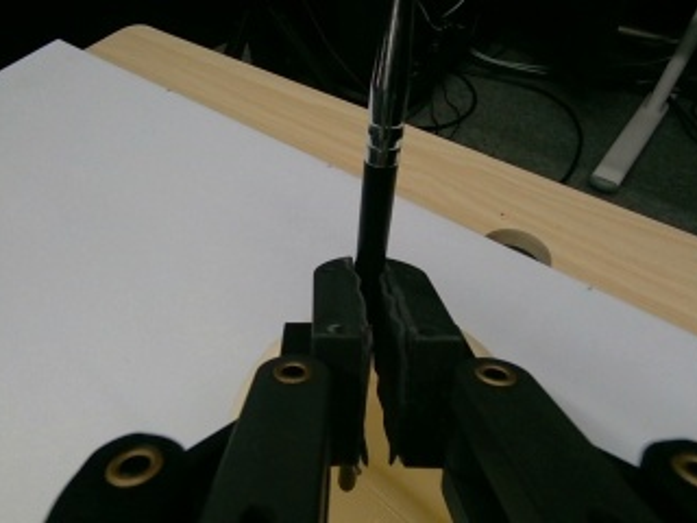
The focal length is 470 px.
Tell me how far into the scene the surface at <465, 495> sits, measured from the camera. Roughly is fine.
7 cm, roughly.

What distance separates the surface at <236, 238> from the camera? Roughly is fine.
Somewhere near 32 cm.

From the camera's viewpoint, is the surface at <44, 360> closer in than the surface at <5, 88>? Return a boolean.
true

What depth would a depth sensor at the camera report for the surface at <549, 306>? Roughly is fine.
Its depth is about 28 cm.

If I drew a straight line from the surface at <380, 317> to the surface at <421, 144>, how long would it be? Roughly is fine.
Roughly 34 cm.

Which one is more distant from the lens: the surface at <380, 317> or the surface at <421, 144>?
The surface at <421, 144>, by depth.

